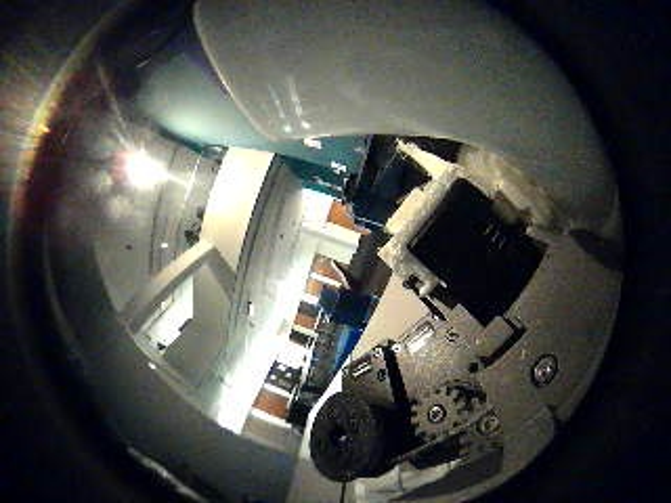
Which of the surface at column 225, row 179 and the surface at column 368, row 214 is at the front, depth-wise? The surface at column 368, row 214 is the nearer one.
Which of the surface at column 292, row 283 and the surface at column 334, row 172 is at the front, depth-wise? The surface at column 334, row 172 is the nearer one.
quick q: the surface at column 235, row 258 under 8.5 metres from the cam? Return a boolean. true
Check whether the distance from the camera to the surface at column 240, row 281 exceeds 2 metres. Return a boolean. true
